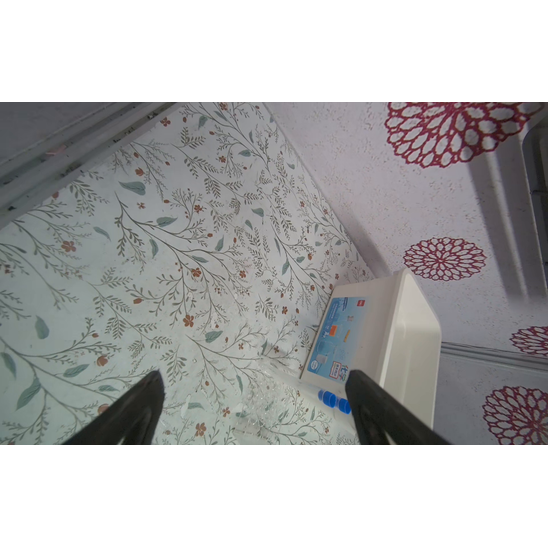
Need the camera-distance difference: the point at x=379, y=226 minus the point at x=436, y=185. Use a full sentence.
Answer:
Taking the point at x=436, y=185 as the reference, the point at x=379, y=226 is farther away by 0.141 m.
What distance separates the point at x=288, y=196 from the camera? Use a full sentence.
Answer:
The camera is separated from the point at x=288, y=196 by 0.470 m.
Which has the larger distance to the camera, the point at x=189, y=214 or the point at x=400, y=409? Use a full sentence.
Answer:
Depth comparison of the point at x=189, y=214 and the point at x=400, y=409: the farther is the point at x=189, y=214.
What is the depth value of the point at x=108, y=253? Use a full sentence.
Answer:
From the viewpoint of this photo, the point at x=108, y=253 is 0.266 m away.
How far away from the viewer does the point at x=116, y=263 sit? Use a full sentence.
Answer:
The photo places the point at x=116, y=263 at a depth of 0.271 m.
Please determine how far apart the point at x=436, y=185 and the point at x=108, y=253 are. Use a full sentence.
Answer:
The distance separating the point at x=436, y=185 and the point at x=108, y=253 is roughly 0.648 m.
